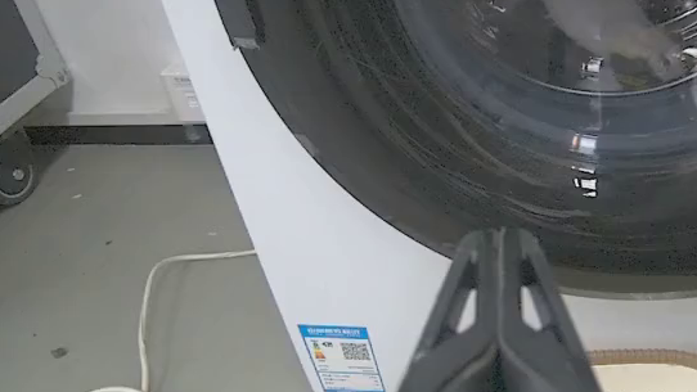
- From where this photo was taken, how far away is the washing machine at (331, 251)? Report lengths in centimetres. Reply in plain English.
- The depth of the washing machine at (331, 251) is 55.9 cm.
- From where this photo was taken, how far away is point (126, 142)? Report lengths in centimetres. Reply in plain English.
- The depth of point (126, 142) is 135.3 cm.
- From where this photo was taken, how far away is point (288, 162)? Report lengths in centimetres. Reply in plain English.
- The depth of point (288, 162) is 51.1 cm.
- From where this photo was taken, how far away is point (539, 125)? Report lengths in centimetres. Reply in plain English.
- The depth of point (539, 125) is 45.5 cm.
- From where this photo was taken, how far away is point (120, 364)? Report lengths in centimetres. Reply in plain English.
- The depth of point (120, 364) is 86.8 cm.
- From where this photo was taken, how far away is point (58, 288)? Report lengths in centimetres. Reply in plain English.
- The depth of point (58, 288) is 103.1 cm.
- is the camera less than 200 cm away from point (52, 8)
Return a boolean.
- True
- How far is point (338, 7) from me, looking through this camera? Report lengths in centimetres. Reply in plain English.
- The z-distance from the camera to point (338, 7) is 40.6 cm.
